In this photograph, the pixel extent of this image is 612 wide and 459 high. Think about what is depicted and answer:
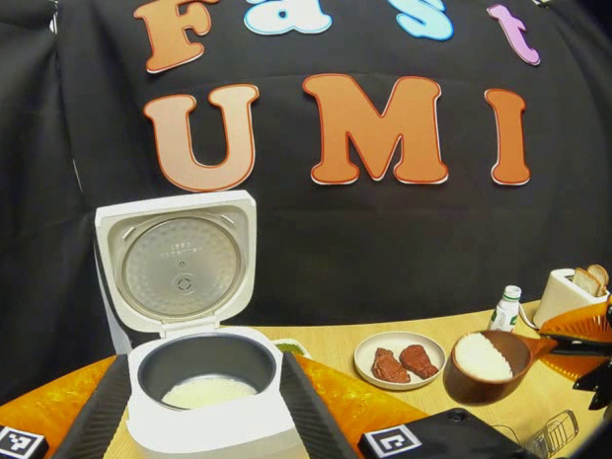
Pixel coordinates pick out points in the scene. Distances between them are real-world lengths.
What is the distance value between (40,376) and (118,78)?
1068 millimetres

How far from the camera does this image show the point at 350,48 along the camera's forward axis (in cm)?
68.7

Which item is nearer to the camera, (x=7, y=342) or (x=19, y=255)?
(x=7, y=342)

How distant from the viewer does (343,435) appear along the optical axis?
0.259 ft

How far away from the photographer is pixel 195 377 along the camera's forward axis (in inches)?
19.30

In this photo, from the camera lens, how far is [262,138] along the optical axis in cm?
76.7

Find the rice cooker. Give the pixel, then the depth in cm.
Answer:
[206,388], 46.8 cm

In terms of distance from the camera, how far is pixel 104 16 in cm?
68.4

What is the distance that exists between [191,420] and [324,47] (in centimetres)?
88.7

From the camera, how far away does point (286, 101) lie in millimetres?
737

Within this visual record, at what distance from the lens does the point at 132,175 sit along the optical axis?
85.4cm

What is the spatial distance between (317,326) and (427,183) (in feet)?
1.630

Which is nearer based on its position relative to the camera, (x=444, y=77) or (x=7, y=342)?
(x=7, y=342)

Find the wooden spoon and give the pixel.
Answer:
(482, 363)

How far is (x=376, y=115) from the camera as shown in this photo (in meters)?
0.718

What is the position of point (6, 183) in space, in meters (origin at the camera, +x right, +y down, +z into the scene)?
(-0.714, -0.143, 0.503)

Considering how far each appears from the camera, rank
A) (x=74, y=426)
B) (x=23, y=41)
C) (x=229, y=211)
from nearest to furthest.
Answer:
(x=74, y=426), (x=229, y=211), (x=23, y=41)

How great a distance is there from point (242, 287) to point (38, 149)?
0.744 metres

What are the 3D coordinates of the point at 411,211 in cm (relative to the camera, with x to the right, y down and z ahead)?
(26.9, -4.9, 76.8)
